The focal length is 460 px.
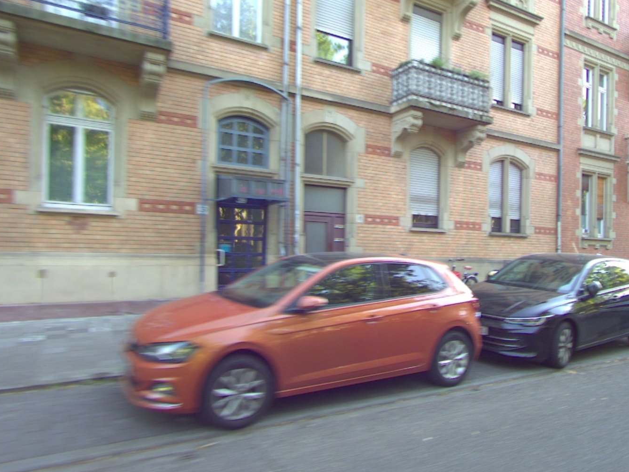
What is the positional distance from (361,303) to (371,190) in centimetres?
706

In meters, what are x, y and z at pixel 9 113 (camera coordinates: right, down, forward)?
(-5.00, -1.93, 7.99)

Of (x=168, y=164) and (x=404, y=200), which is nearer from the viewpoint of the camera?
(x=168, y=164)

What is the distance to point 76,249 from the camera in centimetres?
844

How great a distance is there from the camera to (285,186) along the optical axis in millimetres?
10069

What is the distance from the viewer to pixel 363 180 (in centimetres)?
1134

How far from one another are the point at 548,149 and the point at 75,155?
13430mm

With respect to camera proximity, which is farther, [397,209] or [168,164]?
[397,209]

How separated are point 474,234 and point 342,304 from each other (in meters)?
9.58

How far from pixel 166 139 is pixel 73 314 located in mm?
3492

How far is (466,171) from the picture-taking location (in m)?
13.0

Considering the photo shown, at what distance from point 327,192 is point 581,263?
19.1 feet

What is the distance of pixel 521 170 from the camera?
14.3m

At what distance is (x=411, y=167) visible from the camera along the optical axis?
40.3 feet

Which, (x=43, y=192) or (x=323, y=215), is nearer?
(x=43, y=192)

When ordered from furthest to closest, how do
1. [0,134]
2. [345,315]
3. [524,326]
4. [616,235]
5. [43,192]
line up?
[616,235]
[43,192]
[0,134]
[524,326]
[345,315]

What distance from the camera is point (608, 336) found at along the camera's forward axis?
24.9 feet

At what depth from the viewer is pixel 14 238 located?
8.02 meters

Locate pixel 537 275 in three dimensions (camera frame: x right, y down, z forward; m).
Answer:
(3.40, 0.58, 6.91)

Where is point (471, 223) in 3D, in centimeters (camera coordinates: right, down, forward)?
(448, -35, 1301)

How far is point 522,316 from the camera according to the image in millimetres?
6020

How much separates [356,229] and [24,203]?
666cm

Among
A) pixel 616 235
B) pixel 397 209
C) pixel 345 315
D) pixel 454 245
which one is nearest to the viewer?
pixel 345 315
